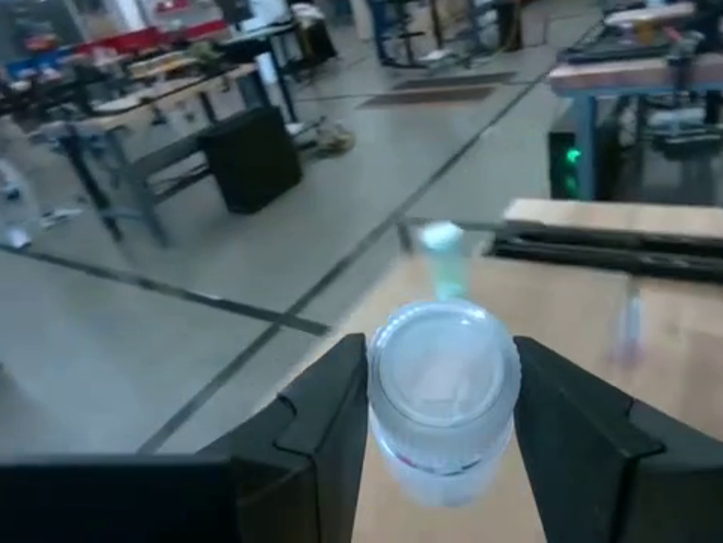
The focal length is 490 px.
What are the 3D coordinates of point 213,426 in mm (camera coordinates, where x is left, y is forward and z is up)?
(522, 1777, -550)

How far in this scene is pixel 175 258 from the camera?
3121 millimetres

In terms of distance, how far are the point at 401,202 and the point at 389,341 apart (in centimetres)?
290.6

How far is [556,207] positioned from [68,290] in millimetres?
3184

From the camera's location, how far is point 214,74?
11.926 ft

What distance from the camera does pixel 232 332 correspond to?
2265 millimetres

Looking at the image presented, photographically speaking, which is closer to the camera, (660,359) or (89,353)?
(660,359)

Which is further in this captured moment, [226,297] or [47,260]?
[47,260]

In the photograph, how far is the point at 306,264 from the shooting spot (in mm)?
2619

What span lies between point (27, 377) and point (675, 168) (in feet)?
10.536

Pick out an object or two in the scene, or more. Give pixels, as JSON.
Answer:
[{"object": "clear bottle", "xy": [443, 395]}]

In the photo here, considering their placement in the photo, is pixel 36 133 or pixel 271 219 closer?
pixel 271 219

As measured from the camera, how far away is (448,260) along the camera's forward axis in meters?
0.355

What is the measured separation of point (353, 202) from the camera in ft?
10.367

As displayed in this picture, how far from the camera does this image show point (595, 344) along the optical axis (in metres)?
0.489

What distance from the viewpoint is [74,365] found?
2.371m

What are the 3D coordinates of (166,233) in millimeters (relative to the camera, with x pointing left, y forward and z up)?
(1357, 3549, 269)

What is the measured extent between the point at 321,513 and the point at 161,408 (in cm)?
208.9
